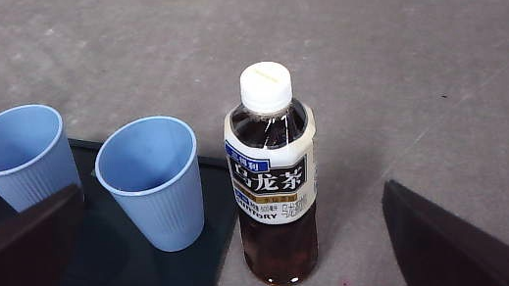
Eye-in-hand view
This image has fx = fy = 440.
Robot, how far are your fingertips from the dark bottle at (x=273, y=181)?
[a] 29 cm
[b] 16 cm
[c] 9 cm
Answer: b
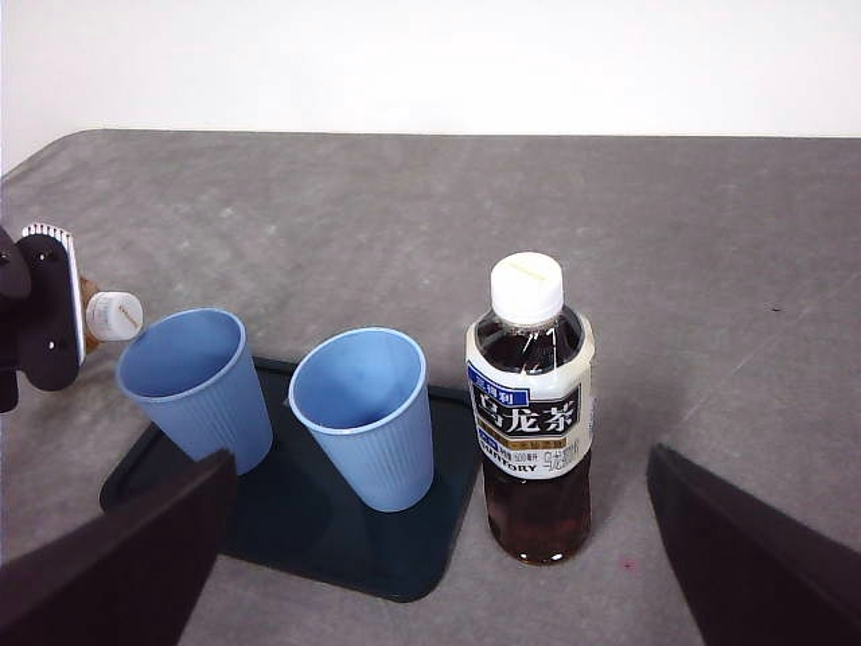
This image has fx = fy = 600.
Robot, how far are your fingertips from the tray at (x=338, y=557)?
[a] 14 cm
[b] 30 cm
Answer: b
